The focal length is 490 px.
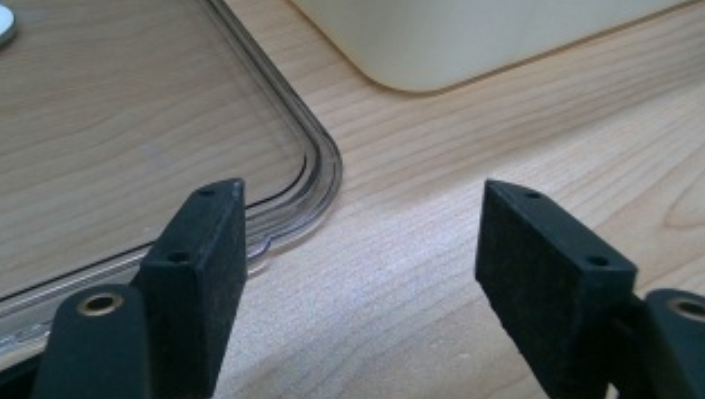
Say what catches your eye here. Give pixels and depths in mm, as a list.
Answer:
- lid (318,158): 162 mm

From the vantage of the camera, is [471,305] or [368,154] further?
[368,154]

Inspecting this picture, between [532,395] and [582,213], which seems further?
[582,213]

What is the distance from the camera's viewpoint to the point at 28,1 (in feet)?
0.69

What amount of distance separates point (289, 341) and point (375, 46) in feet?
0.36

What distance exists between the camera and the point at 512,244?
8.9cm

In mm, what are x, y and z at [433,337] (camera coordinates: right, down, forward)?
(21, 36, 130)

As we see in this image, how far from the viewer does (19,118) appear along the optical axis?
16.4cm

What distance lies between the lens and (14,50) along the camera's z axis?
187 mm

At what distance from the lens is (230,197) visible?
90 mm

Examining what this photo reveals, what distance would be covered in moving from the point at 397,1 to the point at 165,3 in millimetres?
121

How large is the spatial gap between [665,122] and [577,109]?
0.03 m

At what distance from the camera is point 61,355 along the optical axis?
5.5cm

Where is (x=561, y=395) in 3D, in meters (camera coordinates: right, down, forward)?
(0.032, 0.030, 0.077)

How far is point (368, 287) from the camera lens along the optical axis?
0.14 metres

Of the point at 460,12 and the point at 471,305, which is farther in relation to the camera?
the point at 460,12

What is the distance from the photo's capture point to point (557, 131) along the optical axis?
7.33 inches

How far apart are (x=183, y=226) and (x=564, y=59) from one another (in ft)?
0.64
